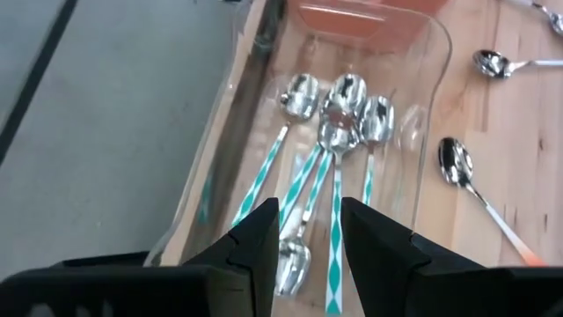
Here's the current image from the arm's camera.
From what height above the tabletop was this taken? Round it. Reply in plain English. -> The camera is at 12 in.
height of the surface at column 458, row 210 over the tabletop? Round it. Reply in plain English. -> Its height is 0 in.
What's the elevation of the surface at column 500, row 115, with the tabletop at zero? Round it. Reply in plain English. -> It's 0 in up.
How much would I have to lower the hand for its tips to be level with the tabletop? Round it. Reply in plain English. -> I'd estimate 7 in.
